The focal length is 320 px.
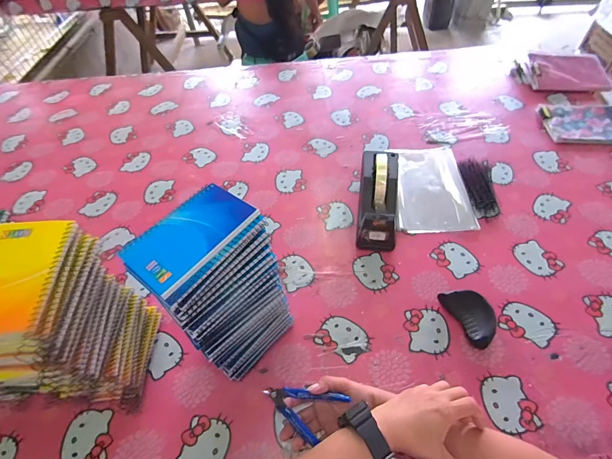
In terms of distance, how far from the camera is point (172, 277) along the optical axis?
1.046 ft

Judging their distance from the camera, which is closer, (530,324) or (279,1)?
(530,324)

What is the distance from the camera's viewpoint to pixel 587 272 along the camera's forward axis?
0.596 m

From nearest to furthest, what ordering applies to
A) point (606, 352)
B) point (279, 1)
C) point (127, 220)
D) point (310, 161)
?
point (606, 352) → point (127, 220) → point (310, 161) → point (279, 1)

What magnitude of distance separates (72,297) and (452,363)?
1.763 feet

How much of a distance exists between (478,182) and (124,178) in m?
0.865

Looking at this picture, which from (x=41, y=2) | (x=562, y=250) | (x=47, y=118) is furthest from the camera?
(x=41, y=2)

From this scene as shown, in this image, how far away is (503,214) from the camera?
688mm

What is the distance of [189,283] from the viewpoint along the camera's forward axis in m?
0.320

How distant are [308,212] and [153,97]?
2.404 ft

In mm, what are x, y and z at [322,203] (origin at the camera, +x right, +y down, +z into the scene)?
(40, -58, 742)

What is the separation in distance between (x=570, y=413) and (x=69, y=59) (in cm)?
294.8

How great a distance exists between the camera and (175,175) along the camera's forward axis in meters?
0.829

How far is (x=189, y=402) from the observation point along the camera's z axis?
508 mm

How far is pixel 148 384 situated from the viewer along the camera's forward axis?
527 mm

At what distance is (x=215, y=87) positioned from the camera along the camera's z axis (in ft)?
3.548

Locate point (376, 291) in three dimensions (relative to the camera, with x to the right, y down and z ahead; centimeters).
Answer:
(13.3, 11.7, 60.0)

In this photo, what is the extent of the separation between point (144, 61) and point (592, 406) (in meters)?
2.598

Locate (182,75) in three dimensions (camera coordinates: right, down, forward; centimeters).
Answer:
(-43.1, -53.6, 115.5)

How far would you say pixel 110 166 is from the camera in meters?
0.868

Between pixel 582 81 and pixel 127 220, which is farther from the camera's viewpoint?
pixel 582 81

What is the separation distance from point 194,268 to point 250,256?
6.7 centimetres
